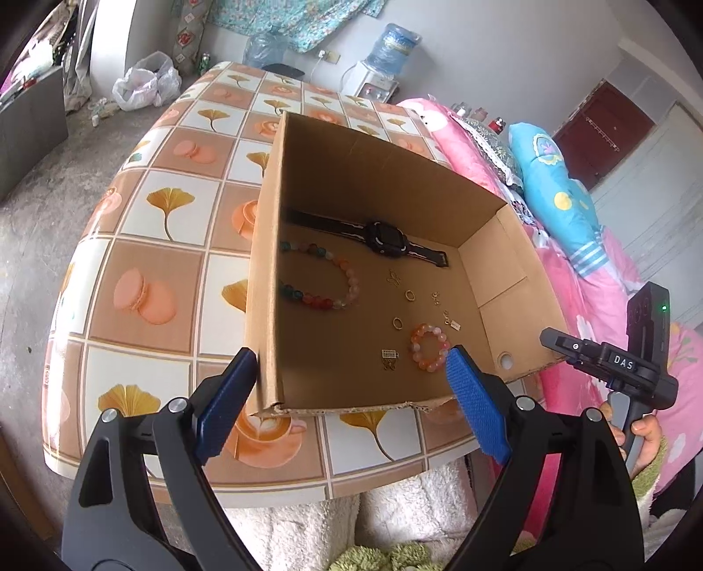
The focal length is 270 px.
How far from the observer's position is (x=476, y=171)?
55.5cm

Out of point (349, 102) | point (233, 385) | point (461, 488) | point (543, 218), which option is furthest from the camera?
point (543, 218)

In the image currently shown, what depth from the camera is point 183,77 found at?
109.1 cm

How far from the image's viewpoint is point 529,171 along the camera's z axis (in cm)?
65.7

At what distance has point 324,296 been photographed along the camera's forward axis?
0.820 ft

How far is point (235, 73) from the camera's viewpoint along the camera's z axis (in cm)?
42.4

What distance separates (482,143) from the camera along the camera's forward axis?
0.650 m

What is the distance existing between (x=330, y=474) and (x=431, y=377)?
0.142m

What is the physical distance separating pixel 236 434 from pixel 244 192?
0.793 ft

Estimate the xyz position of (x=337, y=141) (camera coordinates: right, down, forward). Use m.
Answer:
(-0.015, -0.128, 0.226)

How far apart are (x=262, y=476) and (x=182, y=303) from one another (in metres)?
0.148

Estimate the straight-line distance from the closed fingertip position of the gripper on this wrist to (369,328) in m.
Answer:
0.127

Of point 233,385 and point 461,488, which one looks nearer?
point 233,385

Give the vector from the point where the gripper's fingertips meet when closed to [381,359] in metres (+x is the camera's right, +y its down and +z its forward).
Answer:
(0.026, 0.040, 0.114)

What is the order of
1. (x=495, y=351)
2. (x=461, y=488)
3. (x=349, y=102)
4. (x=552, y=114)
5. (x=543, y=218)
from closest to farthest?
1. (x=461, y=488)
2. (x=495, y=351)
3. (x=349, y=102)
4. (x=543, y=218)
5. (x=552, y=114)

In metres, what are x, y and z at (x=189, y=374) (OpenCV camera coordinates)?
(-0.121, 0.070, 0.163)

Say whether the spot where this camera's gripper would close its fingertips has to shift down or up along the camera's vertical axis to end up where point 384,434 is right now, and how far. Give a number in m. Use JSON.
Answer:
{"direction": "down", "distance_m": 0.100}

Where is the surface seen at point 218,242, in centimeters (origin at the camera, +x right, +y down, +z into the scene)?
(-12.6, -3.5, 22.8)

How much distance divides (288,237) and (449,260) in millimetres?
232

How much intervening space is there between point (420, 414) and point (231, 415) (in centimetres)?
20.3

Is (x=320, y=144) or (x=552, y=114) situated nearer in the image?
(x=320, y=144)

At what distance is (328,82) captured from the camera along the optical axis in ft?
5.381

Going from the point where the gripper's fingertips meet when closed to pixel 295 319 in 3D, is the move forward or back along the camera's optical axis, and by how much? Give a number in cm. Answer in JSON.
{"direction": "forward", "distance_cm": 9.6}

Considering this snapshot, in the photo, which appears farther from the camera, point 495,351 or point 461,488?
point 495,351

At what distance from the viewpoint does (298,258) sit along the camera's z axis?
0.258m

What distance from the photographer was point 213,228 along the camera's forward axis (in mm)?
233

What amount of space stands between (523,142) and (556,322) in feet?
2.383
